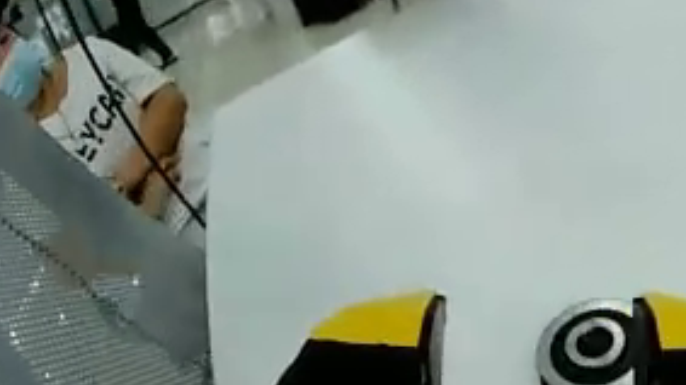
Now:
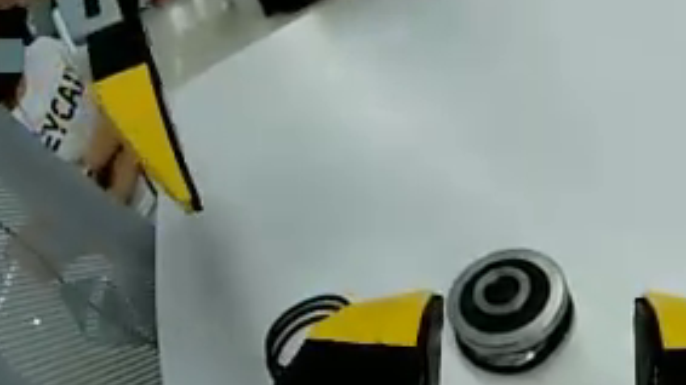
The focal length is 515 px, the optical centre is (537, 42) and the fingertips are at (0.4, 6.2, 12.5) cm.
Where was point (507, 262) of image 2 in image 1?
[600, 313]
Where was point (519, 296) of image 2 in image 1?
[613, 350]
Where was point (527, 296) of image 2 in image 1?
[620, 350]
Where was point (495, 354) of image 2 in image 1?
out of view
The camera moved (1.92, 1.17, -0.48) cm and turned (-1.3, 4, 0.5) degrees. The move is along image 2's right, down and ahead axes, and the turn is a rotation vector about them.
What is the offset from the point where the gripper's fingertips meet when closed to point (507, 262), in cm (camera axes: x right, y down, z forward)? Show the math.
Same point in image 1: (600, 313)
Lens distortion: too large to triangulate
Estimated depth ≈ 16.9 cm
Right of the camera ≈ -1.1 cm
Down from the camera ≈ 7.7 cm
From the fingertips = (right, down, depth) − fingertips = (-1.1, 7.7, 16.9) − (0.4, 6.2, 12.5) = (-1.5, 1.5, 4.4) cm
Would the fingertips close on that exact spot? no
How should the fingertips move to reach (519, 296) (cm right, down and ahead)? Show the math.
Same point in image 1: (613, 350)
Lens distortion: too large to triangulate
Estimated depth ≈ 15.4 cm
Right of the camera ≈ -0.6 cm
Down from the camera ≈ 8.3 cm
From the fingertips = (right, down, depth) − fingertips = (-0.6, 8.3, 15.4) − (0.4, 6.2, 12.5) = (-1.0, 2.1, 2.9) cm
Would the fingertips close on that exact spot? no
